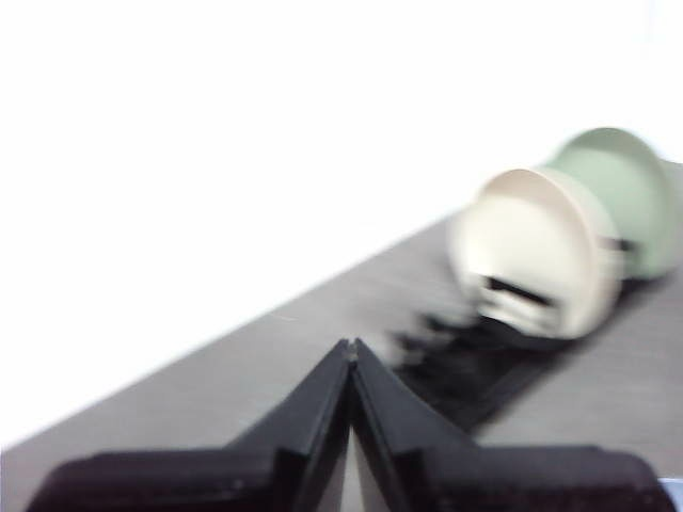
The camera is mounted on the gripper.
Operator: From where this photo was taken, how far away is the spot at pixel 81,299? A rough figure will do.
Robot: About 65 cm.
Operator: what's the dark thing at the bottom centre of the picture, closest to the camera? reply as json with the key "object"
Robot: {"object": "gripper"}
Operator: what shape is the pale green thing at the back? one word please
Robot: round
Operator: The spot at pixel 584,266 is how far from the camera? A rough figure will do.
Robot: About 51 cm.
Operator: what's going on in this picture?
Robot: a cream dish and a pale green one stand upright in a black rack on a grey surface, with dark gripper fingers in the foreground.
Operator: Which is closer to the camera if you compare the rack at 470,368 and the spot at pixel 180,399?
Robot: The rack at 470,368.
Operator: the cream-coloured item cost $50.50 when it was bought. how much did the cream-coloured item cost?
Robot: it cost $50.50
